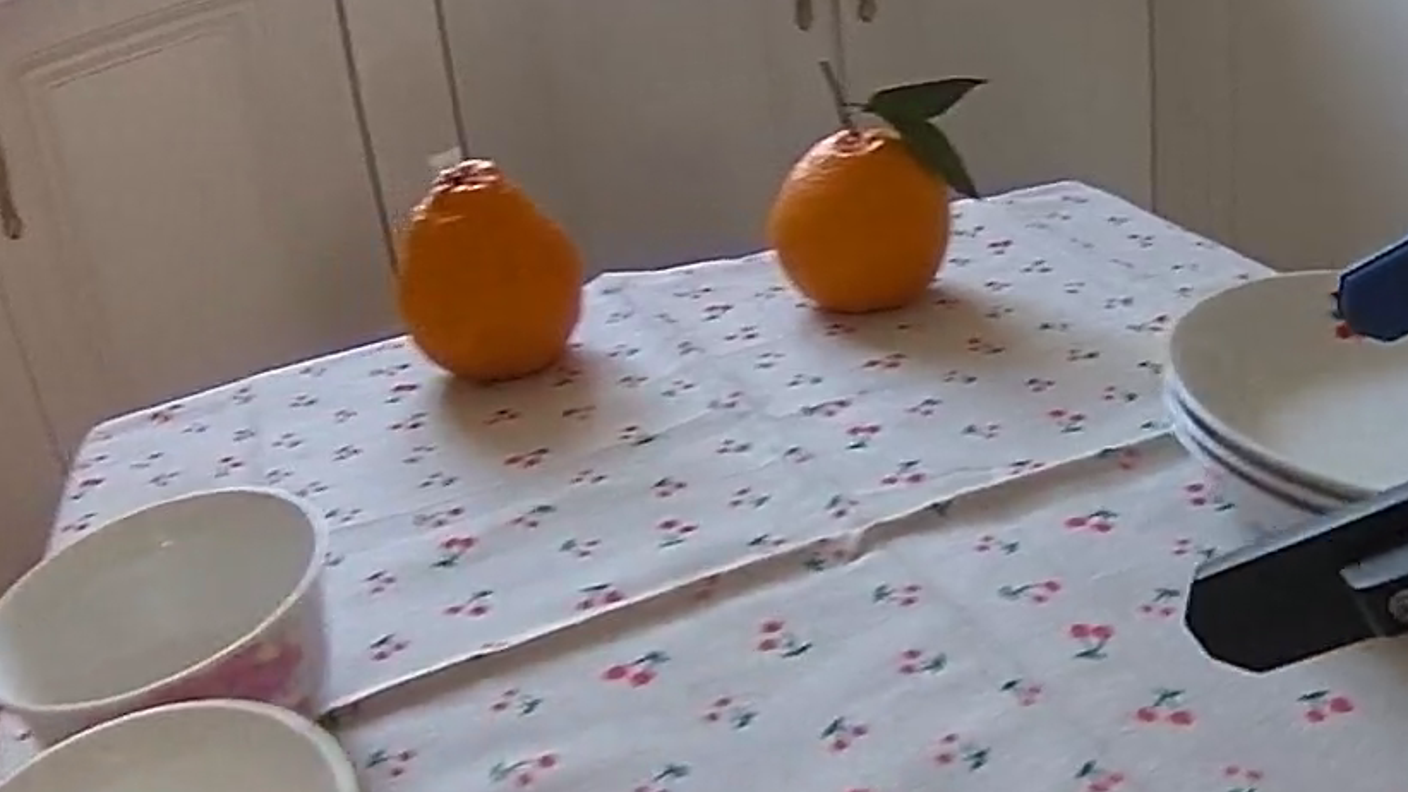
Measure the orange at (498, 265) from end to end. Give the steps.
Actual size ≈ 7.6 cm
Opposite edges: (424, 350), (544, 214)
Size in the image = sqrt((544 - 424)^2 + (350 - 214)^2) = 181 px
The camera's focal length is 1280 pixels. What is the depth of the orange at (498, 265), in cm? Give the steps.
Distance from the camera = focal length * actual size / size in the image = 1280 * 7.6 / 181 = 53.7 cm
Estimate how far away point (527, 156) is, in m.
1.115
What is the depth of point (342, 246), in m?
1.076
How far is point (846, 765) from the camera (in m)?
0.315
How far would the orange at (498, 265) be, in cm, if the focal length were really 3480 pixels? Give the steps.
Distance from the camera = focal length * actual size / size in the image = 3480 * 7.6 / 181 = 146.1 cm
